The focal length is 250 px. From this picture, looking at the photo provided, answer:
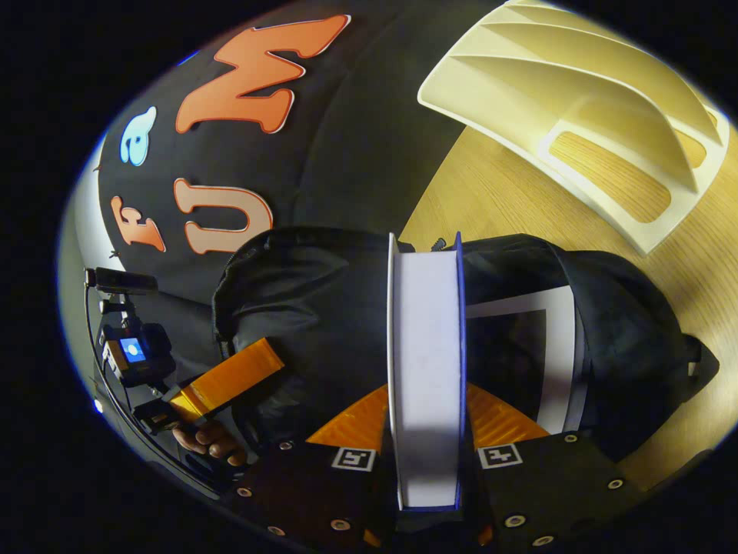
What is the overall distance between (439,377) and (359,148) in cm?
53.4

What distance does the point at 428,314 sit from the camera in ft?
0.39

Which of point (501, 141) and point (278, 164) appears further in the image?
point (278, 164)

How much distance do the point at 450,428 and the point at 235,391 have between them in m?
0.13

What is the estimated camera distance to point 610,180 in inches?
5.05

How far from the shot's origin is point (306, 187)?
1.809 feet

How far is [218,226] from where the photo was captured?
1.979 ft

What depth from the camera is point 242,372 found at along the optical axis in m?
0.13

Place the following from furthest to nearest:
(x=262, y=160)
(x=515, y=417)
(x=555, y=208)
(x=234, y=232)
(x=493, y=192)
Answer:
(x=234, y=232) > (x=262, y=160) > (x=493, y=192) > (x=555, y=208) > (x=515, y=417)

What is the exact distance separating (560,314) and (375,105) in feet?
1.69

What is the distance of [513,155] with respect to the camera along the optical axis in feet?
0.94

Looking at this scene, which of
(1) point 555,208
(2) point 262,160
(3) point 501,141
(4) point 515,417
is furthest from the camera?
(2) point 262,160

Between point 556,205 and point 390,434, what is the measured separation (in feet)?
0.95

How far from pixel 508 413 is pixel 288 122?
583 mm

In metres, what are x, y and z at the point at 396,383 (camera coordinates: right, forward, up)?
(0.011, 0.110, -0.059)

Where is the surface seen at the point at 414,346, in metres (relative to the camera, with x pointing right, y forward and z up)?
(0.021, 0.114, -0.038)

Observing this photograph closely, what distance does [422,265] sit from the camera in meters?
0.12

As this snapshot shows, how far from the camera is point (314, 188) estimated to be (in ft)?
1.84

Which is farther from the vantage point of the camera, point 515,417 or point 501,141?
point 501,141

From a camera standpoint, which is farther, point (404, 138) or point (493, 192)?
point (404, 138)

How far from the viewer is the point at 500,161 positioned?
1.038 feet

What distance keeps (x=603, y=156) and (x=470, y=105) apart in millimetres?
161

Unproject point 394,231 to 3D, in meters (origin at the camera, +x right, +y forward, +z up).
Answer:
(0.074, 0.722, 0.155)
